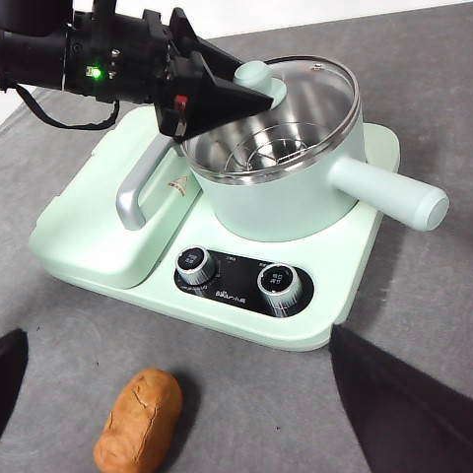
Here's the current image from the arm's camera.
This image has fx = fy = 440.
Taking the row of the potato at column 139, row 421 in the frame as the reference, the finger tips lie above it.
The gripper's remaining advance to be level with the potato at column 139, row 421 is 17.6 centimetres.
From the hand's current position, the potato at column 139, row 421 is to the left.
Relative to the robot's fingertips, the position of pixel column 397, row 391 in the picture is lower.
